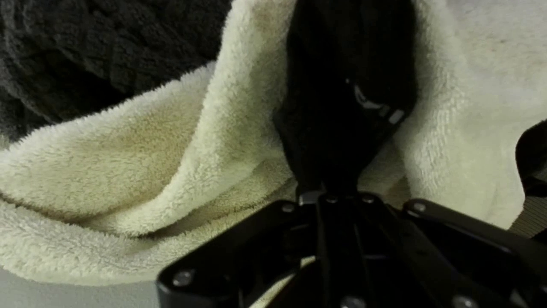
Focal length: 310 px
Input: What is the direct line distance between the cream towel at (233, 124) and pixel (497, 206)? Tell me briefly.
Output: Roughly 24.3 centimeters.
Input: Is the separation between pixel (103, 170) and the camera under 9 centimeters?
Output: no
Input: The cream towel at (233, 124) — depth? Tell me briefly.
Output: About 17.0 centimeters from the camera.
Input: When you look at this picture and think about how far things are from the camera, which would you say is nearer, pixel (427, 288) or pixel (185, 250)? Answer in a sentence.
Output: Pixel (427, 288) is the nearer one.
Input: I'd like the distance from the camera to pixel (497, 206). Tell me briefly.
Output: Close to 26.9 centimeters.
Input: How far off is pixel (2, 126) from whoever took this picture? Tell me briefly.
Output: About 19.6 centimeters from the camera.
